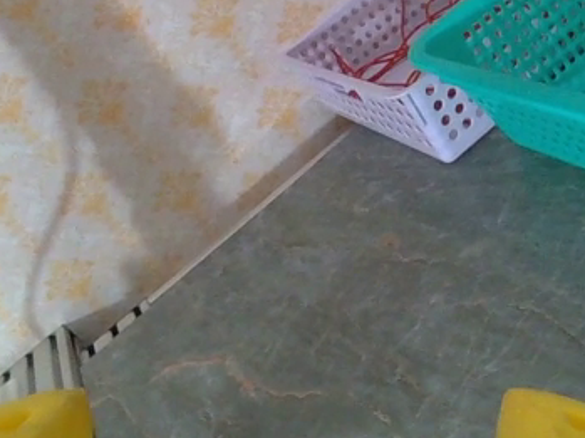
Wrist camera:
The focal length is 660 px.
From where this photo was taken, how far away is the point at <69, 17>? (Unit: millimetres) ~597 mm
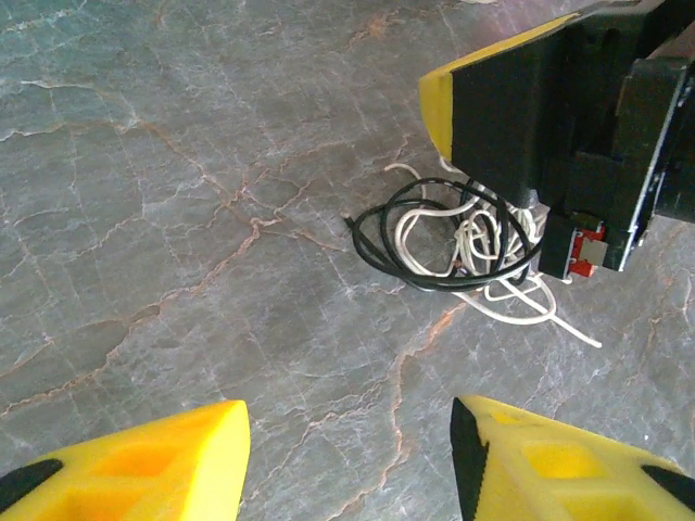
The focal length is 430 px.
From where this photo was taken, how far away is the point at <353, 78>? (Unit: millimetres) ~237 mm
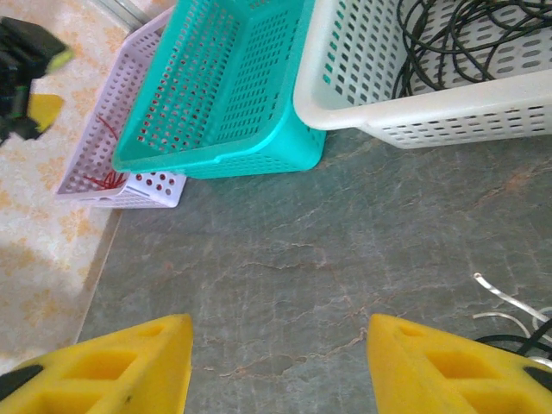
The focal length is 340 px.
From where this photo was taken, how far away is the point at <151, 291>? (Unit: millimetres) ~431 mm
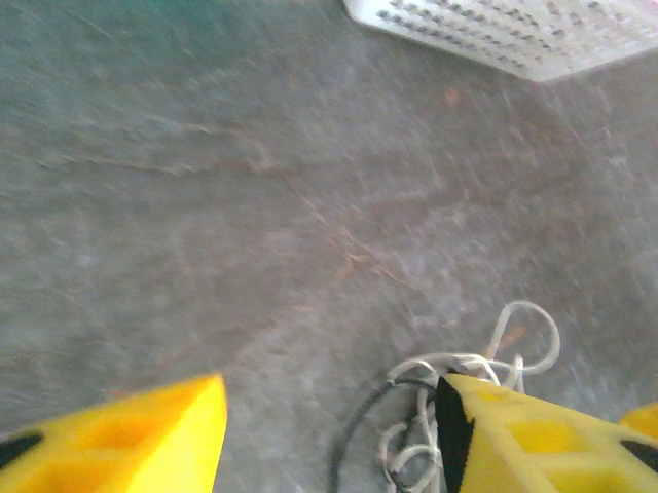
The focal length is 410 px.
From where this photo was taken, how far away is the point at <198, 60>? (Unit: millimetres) ~205 mm
